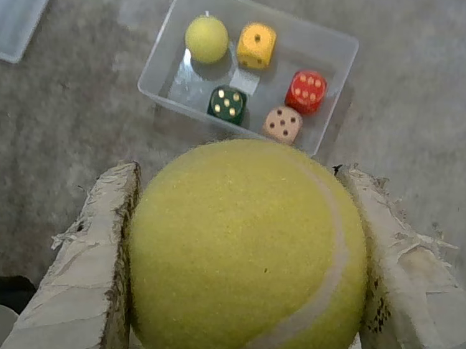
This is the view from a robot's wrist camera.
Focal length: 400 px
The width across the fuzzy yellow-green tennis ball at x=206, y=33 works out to 6 cm.
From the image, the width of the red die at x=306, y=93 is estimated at 5 cm.
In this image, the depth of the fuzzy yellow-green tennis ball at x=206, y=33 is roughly 57 cm.
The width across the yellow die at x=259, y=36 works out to 5 cm.
